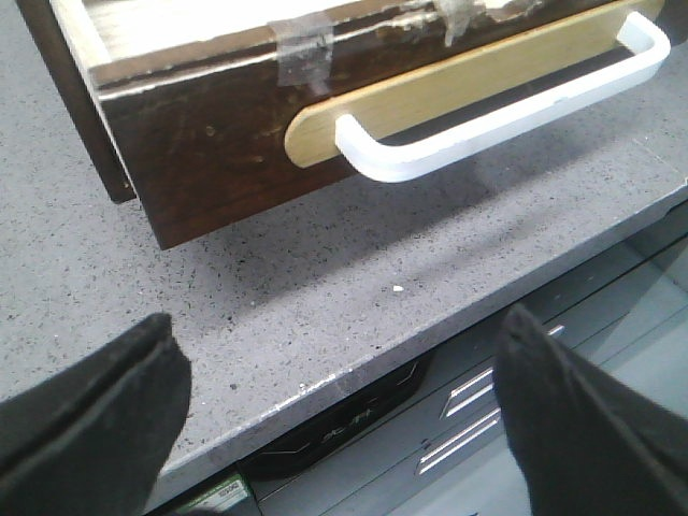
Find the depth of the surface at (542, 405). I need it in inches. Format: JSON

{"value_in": 3.7}

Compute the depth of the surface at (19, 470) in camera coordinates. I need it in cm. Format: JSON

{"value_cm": 6.4}

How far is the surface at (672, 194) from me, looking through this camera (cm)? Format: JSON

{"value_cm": 38.3}

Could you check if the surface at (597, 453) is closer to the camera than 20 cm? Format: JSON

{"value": true}

